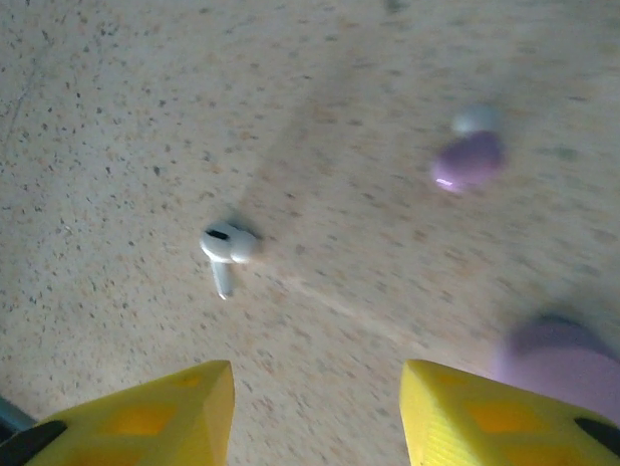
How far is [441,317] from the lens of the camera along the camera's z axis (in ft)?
0.48

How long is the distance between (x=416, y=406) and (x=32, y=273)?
0.739 ft

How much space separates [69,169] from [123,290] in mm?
65

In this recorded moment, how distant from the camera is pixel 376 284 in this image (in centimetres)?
15.1

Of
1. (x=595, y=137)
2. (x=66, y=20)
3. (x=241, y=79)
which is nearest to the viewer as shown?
(x=595, y=137)

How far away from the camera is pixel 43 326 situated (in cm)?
22.6

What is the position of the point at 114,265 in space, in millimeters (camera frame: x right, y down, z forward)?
(-98, 16, 195)

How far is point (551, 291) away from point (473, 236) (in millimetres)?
31

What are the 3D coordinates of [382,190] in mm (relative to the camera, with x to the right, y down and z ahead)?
(26, -15, 142)

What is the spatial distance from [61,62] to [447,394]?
204mm

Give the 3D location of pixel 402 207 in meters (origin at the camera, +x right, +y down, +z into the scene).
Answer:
(0.033, -0.009, 0.141)

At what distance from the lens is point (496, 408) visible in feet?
0.23

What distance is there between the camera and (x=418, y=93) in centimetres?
13.0

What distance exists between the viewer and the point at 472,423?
62 millimetres

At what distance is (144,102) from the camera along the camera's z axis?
16.7 centimetres

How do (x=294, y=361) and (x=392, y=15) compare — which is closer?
(x=392, y=15)

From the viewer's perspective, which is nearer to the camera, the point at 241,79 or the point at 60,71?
the point at 241,79

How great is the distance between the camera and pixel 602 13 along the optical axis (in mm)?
110

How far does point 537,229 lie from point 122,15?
0.18 m

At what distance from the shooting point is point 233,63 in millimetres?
149

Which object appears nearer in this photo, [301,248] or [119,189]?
[301,248]

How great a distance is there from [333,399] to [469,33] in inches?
5.85

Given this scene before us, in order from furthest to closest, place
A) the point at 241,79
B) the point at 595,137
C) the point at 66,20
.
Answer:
the point at 66,20 > the point at 241,79 > the point at 595,137
